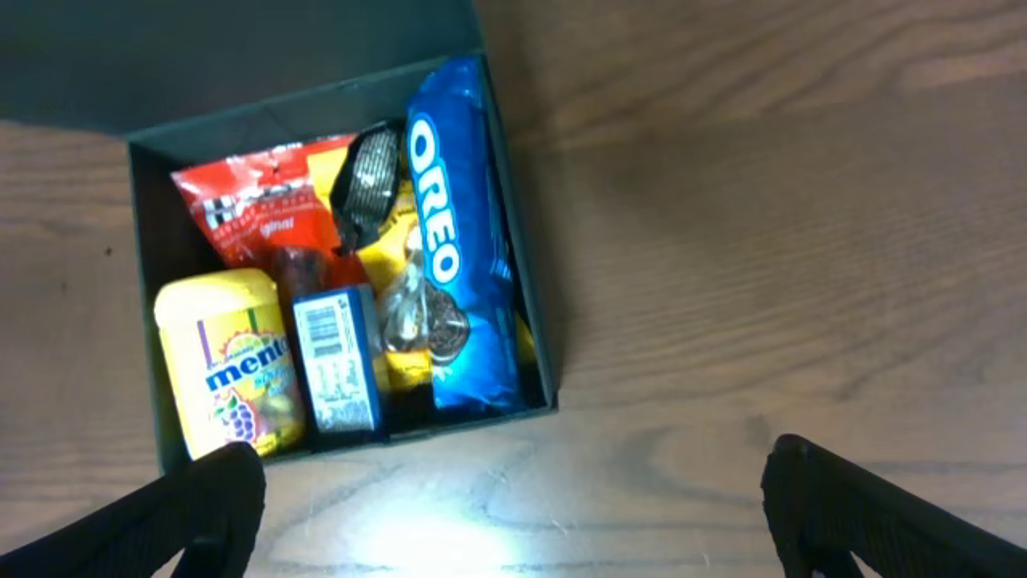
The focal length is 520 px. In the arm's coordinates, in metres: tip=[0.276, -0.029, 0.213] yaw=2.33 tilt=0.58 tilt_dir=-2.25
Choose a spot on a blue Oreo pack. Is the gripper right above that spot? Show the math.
Blue Oreo pack: at (472, 329)
Where the gripper would land: (537, 410)
Offset right in the image ≈ -0.029 m
Offset up in the image ≈ 0.037 m
Image right, in the arm's axes = (cos(yaw), sin(yaw)) = (cos(2.33), sin(2.33)) = (-0.688, 0.725)
Image up, in the arm's axes = (-sin(yaw), cos(yaw)) = (-0.725, -0.688)
Move = offset right * image right + offset up * image up = -0.029 * (-0.688, 0.725) + 0.037 * (-0.725, -0.688) = (-0.007, -0.046) m
New position = tip + move = (0.276, -0.029) + (-0.007, -0.046) = (0.269, -0.075) m
Length of the move = sqrt((-0.007)^2 + (-0.046)^2) = 0.047 m
Lined up (within 0.02 m)? 0.047 >= 0.02, so no
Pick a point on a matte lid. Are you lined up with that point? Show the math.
Matte lid: at (119, 66)
Where the gripper would land: (537, 410)
Offset right in the image ≈ -0.167 m
Offset up in the image ≈ 0.139 m
Image right, in the arm's axes = (cos(yaw), sin(yaw)) = (cos(2.33), sin(2.33)) = (-0.688, 0.725)
Image up, in the arm's axes = (-sin(yaw), cos(yaw)) = (-0.725, -0.688)
Move = offset right * image right + offset up * image up = -0.167 * (-0.688, 0.725) + 0.139 * (-0.725, -0.688) = (0.014, -0.217) m
New position = tip + move = (0.276, -0.029) + (0.014, -0.217) = (0.290, -0.246) m
Length of the move = sqrt(0.014^2 + (-0.217)^2) = 0.217 m
Lined up (within 0.02 m)? 0.217 >= 0.02, so no
